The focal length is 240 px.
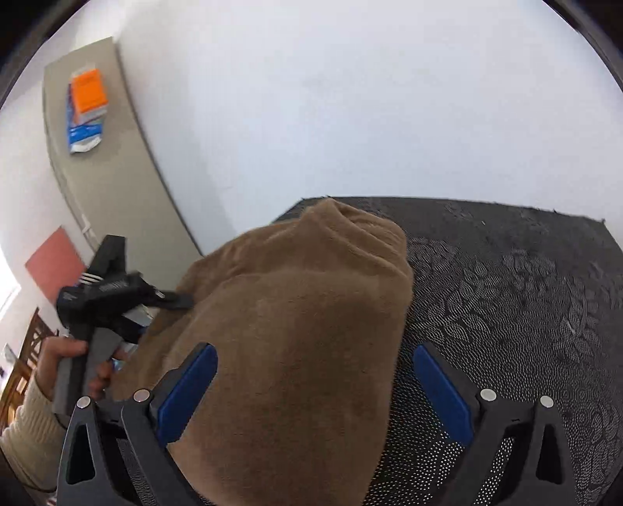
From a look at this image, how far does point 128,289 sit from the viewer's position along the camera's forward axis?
160mm

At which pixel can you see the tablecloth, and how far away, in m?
(506, 292), 0.206 m

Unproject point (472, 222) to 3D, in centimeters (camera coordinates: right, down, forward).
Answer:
(25.5, -8.3, 32.3)

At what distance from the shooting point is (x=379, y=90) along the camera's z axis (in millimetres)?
316

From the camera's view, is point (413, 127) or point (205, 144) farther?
point (205, 144)

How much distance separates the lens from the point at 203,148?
62.6 centimetres

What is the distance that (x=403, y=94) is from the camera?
30.0 cm

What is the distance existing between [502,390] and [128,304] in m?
0.333

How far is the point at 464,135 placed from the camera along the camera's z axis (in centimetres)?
29.4

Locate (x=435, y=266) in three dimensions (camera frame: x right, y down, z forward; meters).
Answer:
(0.150, -0.008, 0.273)

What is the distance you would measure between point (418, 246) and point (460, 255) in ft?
0.202

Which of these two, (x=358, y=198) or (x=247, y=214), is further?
(x=247, y=214)

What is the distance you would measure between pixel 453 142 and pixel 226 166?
1.979 ft

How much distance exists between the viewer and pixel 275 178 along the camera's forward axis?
0.579m

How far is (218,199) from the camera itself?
75.5 centimetres

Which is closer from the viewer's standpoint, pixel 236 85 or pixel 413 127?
pixel 413 127

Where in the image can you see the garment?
(296,323)

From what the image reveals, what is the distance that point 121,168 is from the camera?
68.4cm

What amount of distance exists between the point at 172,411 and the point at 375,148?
0.473m
